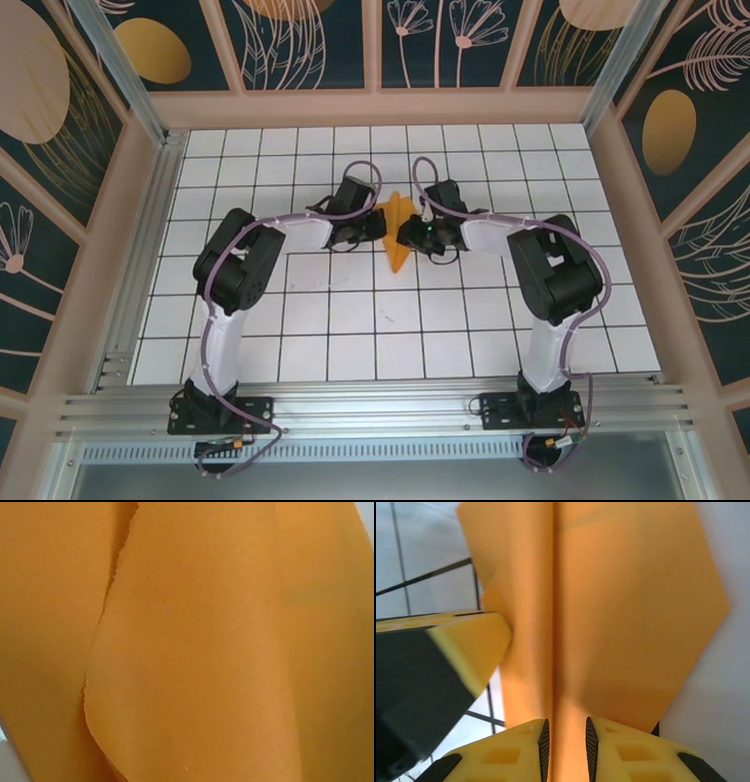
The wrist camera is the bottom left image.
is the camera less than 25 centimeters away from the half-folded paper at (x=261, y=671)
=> yes
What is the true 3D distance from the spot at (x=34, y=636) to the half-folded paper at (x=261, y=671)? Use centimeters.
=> Roughly 4.5 centimeters.
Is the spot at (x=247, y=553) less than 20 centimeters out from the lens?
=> yes
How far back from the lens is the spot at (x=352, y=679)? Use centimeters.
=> It's 13.6 centimeters away.
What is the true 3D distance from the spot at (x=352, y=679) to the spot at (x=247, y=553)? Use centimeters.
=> It's about 5.3 centimeters.
